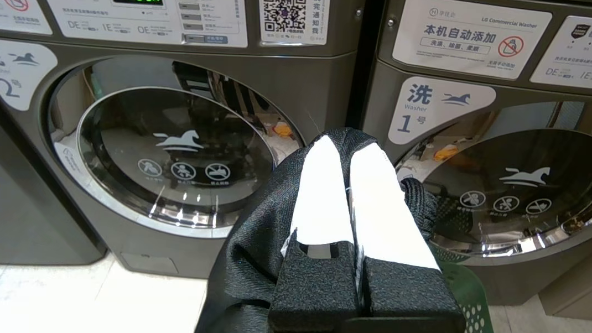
Of the two, the surface at (60, 255) and the surface at (533, 155), the farther is the surface at (60, 255).
Relative to the camera, the surface at (61, 149) sits at a depth of 0.768 metres.
The surface at (67, 128) sits 0.720 metres from the camera.
The distance of the surface at (67, 128) from the surface at (533, 155) is about 0.897 metres.
In camera coordinates, the surface at (91, 131) has a depth of 0.728 metres.
The scene depth at the surface at (578, 77) is 0.508 metres.
From the lens, the surface at (130, 249) is about 1.077 metres away.
